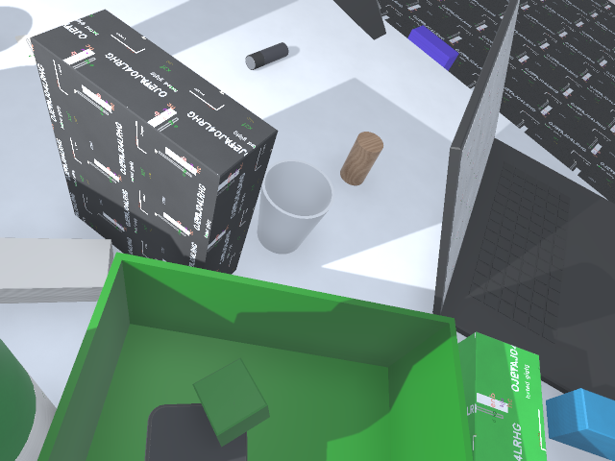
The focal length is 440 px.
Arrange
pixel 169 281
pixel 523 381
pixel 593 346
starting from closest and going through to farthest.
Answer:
pixel 169 281 → pixel 523 381 → pixel 593 346

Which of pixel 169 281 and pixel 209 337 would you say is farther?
pixel 209 337

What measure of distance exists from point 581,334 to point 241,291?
42.7cm

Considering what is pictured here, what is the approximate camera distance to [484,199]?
24.05 inches

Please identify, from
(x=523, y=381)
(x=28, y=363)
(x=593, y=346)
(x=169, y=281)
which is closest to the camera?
(x=169, y=281)

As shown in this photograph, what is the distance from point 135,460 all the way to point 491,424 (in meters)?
0.282

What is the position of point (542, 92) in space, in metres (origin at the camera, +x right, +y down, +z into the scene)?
(1.291, -0.758, 2.443)

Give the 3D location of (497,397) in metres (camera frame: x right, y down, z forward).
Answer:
(0.159, 0.140, 0.372)

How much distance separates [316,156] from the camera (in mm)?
585

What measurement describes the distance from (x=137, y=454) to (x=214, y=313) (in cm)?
12.1

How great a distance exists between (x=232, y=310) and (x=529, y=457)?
263 millimetres

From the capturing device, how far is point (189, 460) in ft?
0.969

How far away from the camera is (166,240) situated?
1.189ft

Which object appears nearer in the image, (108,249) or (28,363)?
(28,363)

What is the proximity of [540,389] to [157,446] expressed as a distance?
1.040ft

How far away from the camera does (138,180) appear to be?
12.76 inches

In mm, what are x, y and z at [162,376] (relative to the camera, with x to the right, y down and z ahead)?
(-124, 126, 382)

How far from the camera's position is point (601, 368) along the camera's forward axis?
505mm

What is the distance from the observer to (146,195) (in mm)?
333

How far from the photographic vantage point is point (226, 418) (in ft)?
0.960

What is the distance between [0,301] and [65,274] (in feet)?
0.191

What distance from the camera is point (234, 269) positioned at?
0.454 metres

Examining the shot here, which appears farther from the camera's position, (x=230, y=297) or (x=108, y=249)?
(x=108, y=249)
